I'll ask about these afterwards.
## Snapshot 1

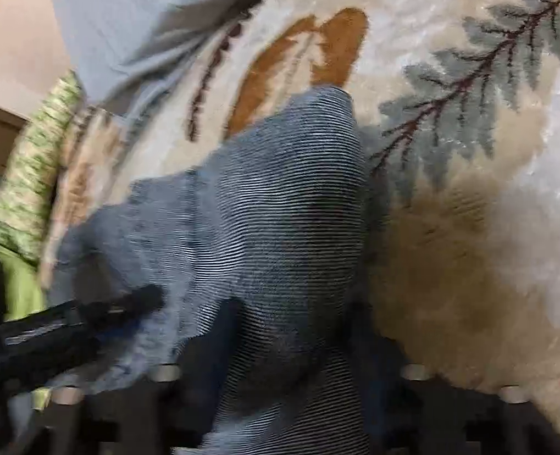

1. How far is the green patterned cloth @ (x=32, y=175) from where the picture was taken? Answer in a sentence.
In camera coordinates, the green patterned cloth @ (x=32, y=175) has a depth of 58.7 cm.
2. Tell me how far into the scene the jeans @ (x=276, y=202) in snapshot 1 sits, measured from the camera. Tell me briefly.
The jeans @ (x=276, y=202) in snapshot 1 sits 11.4 cm from the camera.
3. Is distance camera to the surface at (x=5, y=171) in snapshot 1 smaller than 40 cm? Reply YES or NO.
NO
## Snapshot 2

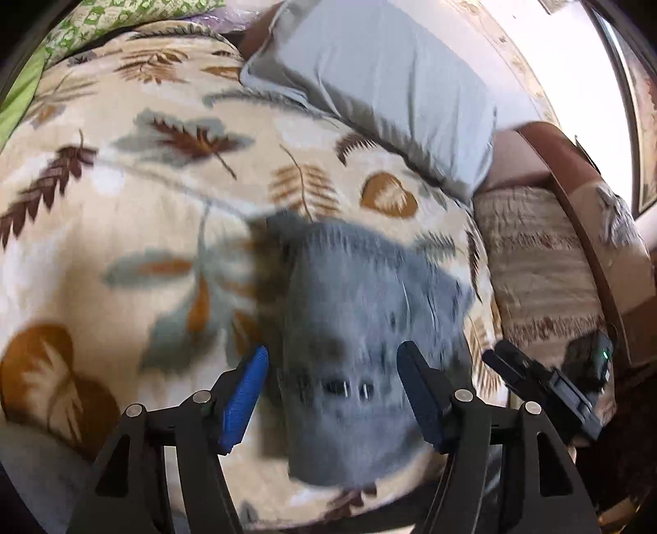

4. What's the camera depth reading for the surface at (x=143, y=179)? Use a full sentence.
The distance from the camera to the surface at (x=143, y=179) comes out to 18.7 cm.
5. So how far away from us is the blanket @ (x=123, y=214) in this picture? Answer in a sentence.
By my estimate, the blanket @ (x=123, y=214) is 16.6 cm from the camera.
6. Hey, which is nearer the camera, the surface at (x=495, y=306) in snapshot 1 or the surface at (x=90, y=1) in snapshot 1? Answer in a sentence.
Between the surface at (x=495, y=306) in snapshot 1 and the surface at (x=90, y=1) in snapshot 1, the one that comes first in depth is the surface at (x=495, y=306) in snapshot 1.
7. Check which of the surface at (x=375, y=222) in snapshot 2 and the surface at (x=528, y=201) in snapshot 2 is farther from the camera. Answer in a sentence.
When the surface at (x=375, y=222) in snapshot 2 and the surface at (x=528, y=201) in snapshot 2 are compared by camera distance, the farther is the surface at (x=528, y=201) in snapshot 2.
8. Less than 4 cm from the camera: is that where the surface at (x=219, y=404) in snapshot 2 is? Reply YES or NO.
NO
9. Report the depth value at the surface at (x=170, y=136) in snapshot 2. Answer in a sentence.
Relative to the camera, the surface at (x=170, y=136) in snapshot 2 sits at a depth of 22.1 cm.
